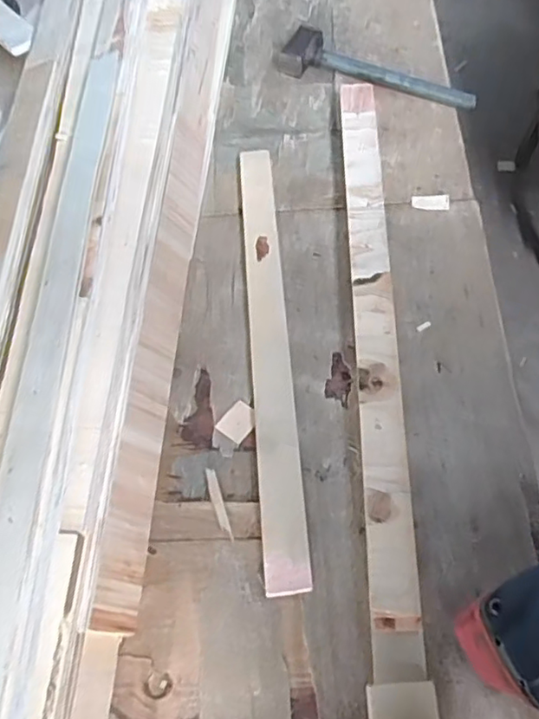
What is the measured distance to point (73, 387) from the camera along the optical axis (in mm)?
582

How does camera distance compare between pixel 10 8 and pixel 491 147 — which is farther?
pixel 491 147

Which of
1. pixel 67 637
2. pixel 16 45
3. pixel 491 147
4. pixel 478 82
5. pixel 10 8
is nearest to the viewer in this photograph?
pixel 67 637

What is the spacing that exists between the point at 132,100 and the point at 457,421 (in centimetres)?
58.2

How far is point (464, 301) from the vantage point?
28.64 inches

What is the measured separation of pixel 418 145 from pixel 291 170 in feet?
0.63

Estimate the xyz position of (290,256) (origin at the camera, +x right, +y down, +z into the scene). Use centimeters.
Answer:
(3.1, -13.5, 80.0)

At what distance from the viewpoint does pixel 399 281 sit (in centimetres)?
75.6

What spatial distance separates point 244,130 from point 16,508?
2.134 ft

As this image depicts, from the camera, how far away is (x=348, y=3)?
105.7 cm

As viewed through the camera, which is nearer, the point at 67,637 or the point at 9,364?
the point at 67,637

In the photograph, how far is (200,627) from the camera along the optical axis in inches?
22.79

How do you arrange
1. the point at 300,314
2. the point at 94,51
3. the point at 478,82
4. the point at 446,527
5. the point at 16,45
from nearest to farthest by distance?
the point at 446,527
the point at 300,314
the point at 94,51
the point at 16,45
the point at 478,82

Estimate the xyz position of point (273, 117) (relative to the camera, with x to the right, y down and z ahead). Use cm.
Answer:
(0.9, -36.9, 93.5)

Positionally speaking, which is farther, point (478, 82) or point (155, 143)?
point (478, 82)

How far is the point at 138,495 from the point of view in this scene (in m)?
0.60

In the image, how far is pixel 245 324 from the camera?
2.445 ft

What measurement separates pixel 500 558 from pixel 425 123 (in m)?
0.64

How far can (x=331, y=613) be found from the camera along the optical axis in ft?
1.87

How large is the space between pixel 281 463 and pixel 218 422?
0.09 metres

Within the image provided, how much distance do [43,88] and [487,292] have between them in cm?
66.4

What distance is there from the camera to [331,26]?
1030 millimetres

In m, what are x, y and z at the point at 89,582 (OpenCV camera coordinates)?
(-0.164, 0.206, 0.547)
